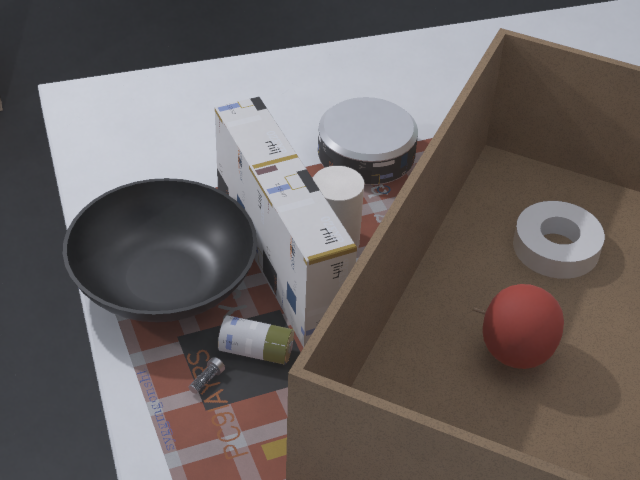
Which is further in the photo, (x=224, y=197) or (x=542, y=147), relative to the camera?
(x=542, y=147)

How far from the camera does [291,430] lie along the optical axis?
0.71 meters

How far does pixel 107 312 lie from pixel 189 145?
0.20 m

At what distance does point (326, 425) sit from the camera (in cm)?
68.7

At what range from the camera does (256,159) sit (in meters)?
0.85

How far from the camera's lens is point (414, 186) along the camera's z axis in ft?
2.60

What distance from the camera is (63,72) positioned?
7.221ft

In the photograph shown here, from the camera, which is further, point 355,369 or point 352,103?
point 352,103

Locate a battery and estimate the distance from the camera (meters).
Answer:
(256, 339), 0.812 meters

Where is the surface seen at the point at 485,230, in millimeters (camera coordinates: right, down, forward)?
(135, -8, 930)

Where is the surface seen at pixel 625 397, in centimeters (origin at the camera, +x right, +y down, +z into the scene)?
(21.8, 11.2, 81.2)

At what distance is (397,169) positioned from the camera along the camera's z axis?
961 millimetres

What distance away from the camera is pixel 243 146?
2.811 feet

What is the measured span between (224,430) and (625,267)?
1.144 feet

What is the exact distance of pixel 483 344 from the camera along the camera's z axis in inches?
33.18

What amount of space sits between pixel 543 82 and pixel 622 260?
0.524ft

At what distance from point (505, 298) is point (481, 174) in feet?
0.67

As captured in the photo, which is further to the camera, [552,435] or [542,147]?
[542,147]
